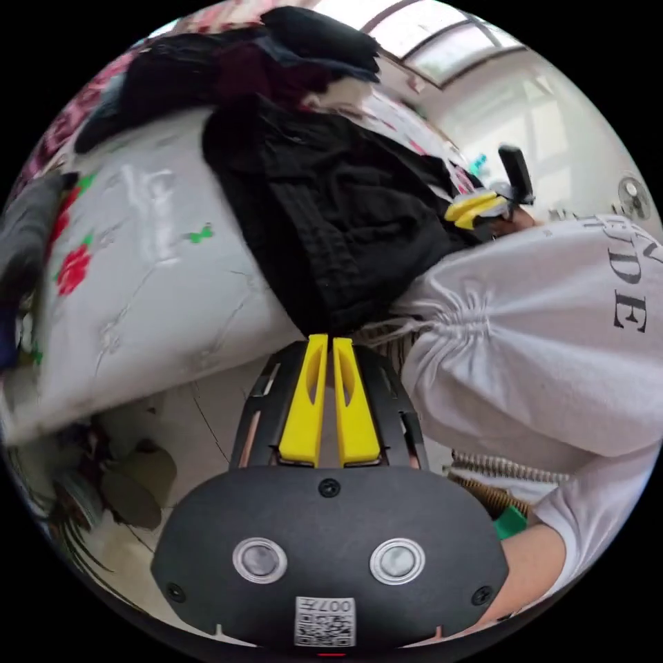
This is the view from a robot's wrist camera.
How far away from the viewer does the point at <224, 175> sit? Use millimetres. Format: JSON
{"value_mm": 195}
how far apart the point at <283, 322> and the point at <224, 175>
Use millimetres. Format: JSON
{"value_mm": 242}
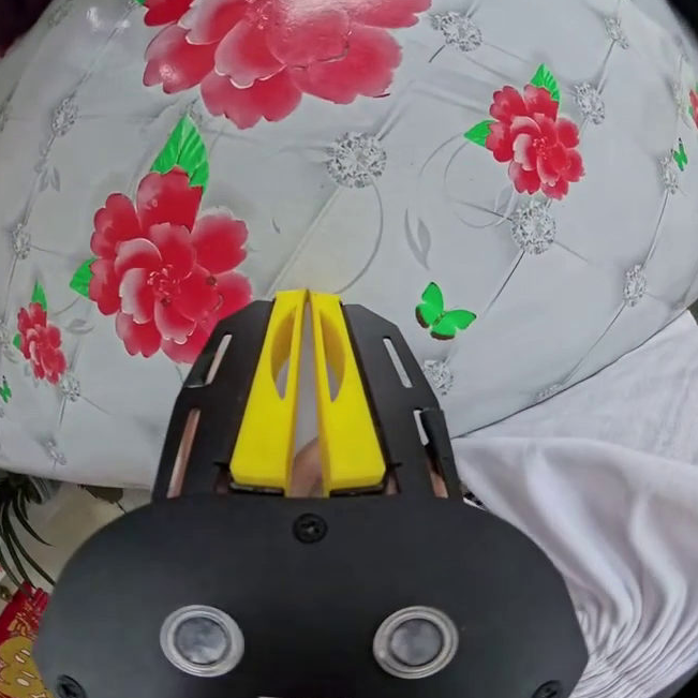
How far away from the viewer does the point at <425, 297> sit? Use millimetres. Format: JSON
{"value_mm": 179}
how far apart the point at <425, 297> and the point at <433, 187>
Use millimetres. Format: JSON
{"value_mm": 67}
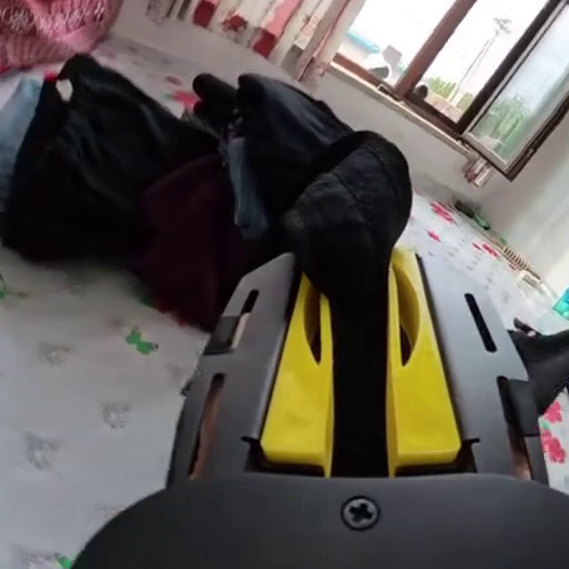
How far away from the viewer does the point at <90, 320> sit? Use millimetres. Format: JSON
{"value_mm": 530}
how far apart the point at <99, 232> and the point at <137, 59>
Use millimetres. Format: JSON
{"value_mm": 1263}
